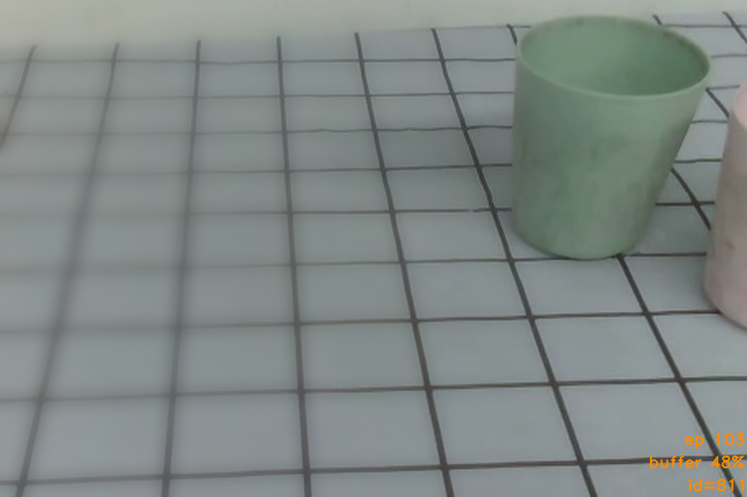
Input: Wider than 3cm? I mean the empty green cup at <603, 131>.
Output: Yes
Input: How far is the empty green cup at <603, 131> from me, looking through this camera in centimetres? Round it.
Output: 36
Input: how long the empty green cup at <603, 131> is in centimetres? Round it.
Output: 10
